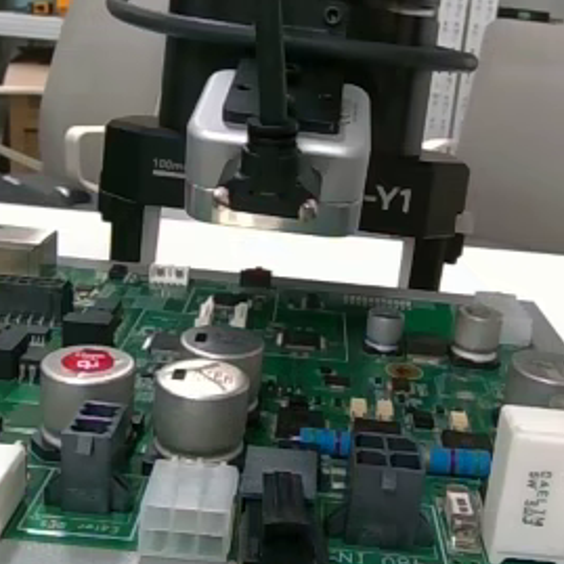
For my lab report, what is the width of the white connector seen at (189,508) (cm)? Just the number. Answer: 1.5
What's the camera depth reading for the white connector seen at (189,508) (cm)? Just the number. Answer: 13.2
